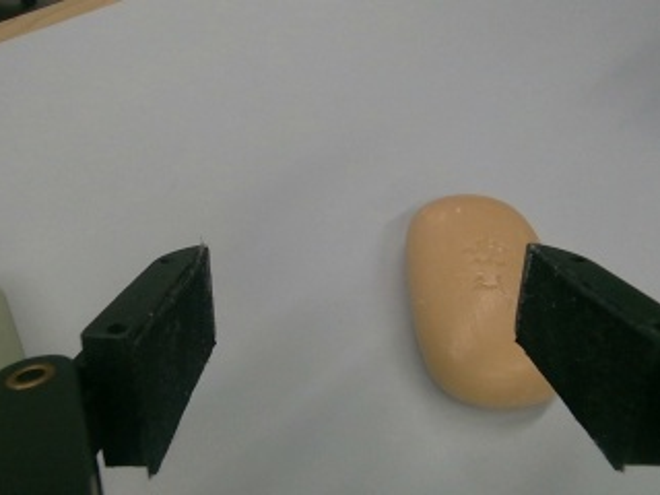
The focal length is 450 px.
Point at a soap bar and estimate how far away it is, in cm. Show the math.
Location: (469, 232)
Opposite edges: (466, 194), (487, 408)
Apparent size = √((487 − 466)² + (408 − 194)²) = 215 px
True size ≈ 8.7 cm
Depth = focal length × true size / apparent size = 450 × 8.7 / 215 = 18.2 cm
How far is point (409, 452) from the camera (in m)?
0.156
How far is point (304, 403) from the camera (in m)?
0.167
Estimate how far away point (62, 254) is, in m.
0.207
